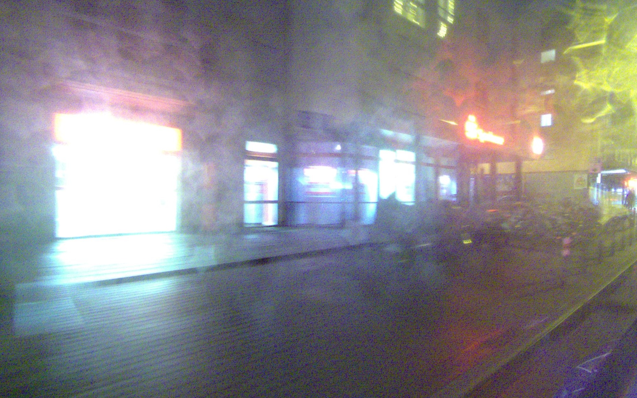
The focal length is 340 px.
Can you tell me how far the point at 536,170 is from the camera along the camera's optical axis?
104 feet

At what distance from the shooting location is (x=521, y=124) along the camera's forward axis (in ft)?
58.4

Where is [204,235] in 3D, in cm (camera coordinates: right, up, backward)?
(-314, -96, -941)

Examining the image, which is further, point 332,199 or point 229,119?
point 332,199

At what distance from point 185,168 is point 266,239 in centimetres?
336

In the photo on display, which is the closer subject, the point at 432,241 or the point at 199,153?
the point at 432,241

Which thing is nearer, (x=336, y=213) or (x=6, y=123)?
(x=6, y=123)

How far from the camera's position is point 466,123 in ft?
45.4

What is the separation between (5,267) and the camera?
14.5 ft

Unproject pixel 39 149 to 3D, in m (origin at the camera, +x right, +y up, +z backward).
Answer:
(-6.41, 1.09, -7.77)

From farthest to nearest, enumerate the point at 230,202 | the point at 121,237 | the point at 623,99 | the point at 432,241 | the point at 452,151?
the point at 623,99
the point at 452,151
the point at 230,202
the point at 121,237
the point at 432,241

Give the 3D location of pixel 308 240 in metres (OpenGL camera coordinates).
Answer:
(-0.25, -1.01, -8.84)

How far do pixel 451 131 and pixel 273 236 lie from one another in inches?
315

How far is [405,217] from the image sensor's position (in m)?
7.28

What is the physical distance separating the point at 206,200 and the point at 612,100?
35.8m

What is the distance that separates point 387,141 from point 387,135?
0.89m

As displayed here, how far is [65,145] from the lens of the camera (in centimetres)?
830

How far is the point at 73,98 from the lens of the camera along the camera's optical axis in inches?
321

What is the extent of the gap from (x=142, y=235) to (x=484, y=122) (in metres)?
13.8

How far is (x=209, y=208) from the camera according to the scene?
9947 millimetres

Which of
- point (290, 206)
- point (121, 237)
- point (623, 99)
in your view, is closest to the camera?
point (121, 237)

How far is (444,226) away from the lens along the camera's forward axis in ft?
22.6

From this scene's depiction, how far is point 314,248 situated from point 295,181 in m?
4.54
